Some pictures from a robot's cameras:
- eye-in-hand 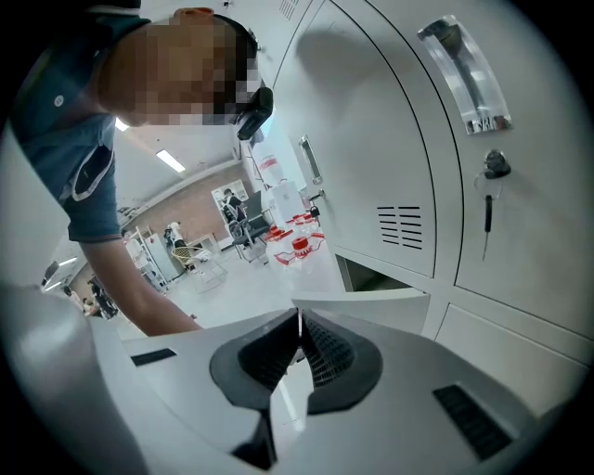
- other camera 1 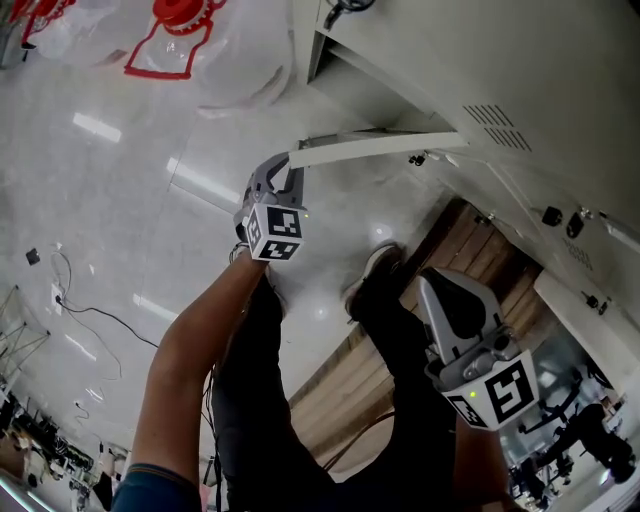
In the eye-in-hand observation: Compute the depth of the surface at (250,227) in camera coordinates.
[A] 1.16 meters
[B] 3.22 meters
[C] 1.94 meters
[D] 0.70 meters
[C] 1.94 meters
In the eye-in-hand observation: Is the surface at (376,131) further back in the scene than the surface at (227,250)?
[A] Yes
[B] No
[B] No
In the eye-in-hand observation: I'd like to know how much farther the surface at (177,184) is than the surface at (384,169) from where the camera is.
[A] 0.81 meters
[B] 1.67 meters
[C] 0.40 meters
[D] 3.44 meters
[D] 3.44 meters
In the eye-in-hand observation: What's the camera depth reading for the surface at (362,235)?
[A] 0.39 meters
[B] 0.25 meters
[B] 0.25 meters
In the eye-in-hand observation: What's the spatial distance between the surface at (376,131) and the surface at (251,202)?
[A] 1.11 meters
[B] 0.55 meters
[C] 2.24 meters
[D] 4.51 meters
[C] 2.24 meters
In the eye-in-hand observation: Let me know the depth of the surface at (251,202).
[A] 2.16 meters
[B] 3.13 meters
[A] 2.16 meters
